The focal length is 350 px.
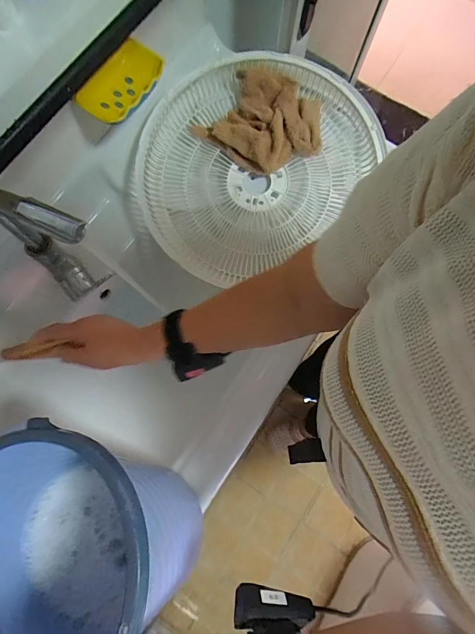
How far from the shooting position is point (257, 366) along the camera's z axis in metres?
0.592

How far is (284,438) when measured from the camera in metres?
1.263

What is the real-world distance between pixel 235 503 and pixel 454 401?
1.234m

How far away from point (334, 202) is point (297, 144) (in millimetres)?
114

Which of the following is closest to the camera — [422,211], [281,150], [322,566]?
[422,211]

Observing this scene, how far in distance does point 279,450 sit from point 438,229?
1191mm

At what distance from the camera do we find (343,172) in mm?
597

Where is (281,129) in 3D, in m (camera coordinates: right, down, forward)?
(0.069, -0.289, 0.542)

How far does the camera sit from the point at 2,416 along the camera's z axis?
56.3 cm

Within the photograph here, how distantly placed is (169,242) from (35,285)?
22.5 centimetres

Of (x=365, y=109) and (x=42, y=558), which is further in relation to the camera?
(x=365, y=109)

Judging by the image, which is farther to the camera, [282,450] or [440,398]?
[282,450]

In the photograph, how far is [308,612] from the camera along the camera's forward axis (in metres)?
0.323

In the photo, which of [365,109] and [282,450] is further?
[282,450]

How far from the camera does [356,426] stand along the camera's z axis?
239 millimetres

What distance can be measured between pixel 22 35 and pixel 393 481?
1.586 feet

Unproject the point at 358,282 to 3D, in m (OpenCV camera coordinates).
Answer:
(0.096, -0.027, 0.278)

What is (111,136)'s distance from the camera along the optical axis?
52.7 centimetres

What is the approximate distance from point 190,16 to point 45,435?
2.015 feet

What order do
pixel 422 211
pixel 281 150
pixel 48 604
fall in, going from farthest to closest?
pixel 281 150
pixel 48 604
pixel 422 211

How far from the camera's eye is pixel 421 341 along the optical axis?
203 mm

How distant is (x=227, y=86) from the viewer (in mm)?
570

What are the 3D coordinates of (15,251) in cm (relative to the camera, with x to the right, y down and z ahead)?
(-32.9, -9.6, 52.0)
